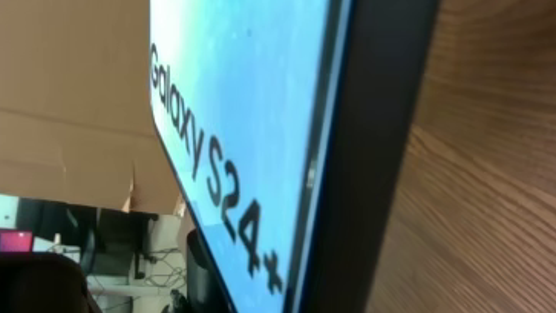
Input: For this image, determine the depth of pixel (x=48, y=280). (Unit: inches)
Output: around 11.2 inches
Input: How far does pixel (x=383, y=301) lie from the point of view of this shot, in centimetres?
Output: around 44.4 centimetres
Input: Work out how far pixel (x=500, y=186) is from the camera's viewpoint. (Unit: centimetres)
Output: around 36.5 centimetres
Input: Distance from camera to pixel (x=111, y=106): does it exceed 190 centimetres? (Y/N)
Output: N
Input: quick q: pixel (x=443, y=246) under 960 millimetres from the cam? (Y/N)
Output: Y
